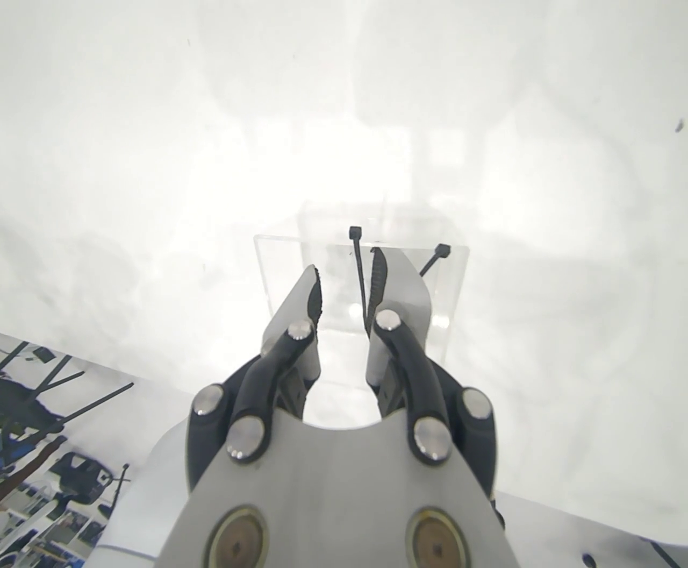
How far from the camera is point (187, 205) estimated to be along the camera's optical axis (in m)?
0.160

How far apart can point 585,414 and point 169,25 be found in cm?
32.8

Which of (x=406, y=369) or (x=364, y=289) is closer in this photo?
(x=406, y=369)

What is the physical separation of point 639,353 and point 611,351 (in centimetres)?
1.3

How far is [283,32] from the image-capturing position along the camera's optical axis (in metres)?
0.104

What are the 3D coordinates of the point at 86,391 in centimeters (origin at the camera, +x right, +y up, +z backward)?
(-249.5, -114.1, -215.2)

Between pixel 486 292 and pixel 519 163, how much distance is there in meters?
0.072

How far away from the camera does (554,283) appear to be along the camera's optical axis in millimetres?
133

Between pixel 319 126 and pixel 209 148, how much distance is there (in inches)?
2.67

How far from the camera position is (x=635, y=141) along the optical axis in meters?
0.099

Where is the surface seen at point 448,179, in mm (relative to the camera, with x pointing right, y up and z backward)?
(43, 43, -120)

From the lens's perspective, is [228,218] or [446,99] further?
[228,218]

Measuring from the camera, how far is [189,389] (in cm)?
27.9

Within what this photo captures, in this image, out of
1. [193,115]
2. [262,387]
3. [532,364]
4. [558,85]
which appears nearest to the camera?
[262,387]

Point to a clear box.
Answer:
[269, 280]

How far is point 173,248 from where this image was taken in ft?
0.597

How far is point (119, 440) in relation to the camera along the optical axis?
2707 mm

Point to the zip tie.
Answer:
(359, 271)

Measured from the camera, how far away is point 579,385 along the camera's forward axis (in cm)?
15.6
